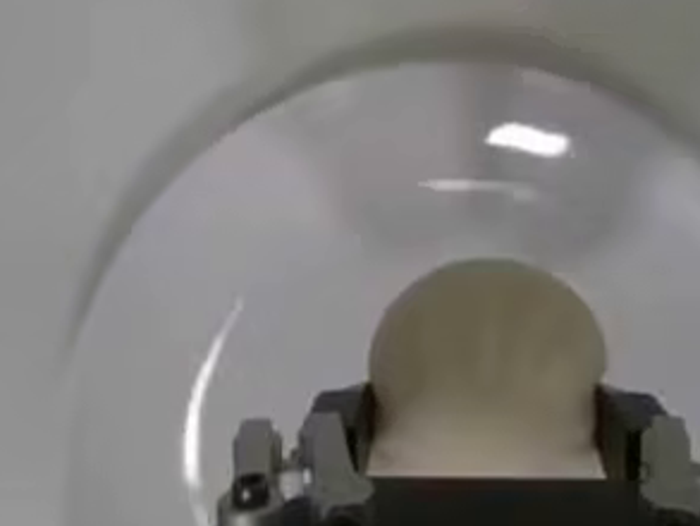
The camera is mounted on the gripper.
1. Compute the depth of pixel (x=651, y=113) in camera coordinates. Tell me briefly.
35.0 centimeters, roughly.
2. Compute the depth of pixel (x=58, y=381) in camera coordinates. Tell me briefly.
35.2 centimeters, roughly.
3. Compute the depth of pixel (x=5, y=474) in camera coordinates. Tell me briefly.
35.4 centimeters, roughly.
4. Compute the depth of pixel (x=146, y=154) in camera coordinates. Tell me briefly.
34.9 centimeters, roughly.
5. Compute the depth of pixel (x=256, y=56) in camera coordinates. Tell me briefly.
34.7 centimeters, roughly.
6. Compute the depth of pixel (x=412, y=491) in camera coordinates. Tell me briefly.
16.1 centimeters, roughly.
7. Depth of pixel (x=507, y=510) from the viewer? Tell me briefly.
It's about 15.2 centimeters away.
